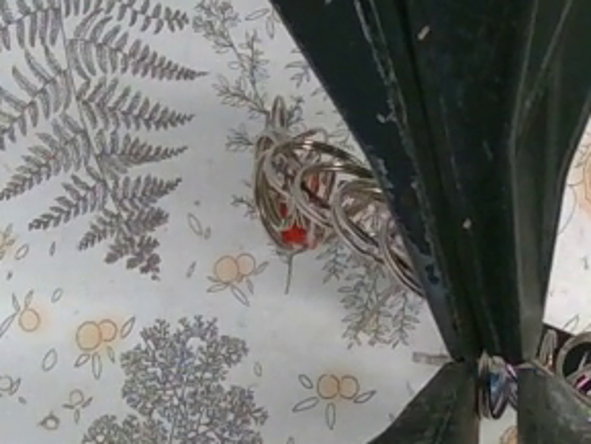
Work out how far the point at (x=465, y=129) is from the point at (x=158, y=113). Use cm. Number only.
28.1
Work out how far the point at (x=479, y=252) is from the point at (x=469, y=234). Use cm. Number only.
0.3
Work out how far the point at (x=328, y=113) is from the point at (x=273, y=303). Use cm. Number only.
7.9
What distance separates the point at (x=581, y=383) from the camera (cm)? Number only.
33.2
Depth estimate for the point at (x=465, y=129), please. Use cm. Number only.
10.3
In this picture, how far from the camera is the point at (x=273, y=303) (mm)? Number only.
358
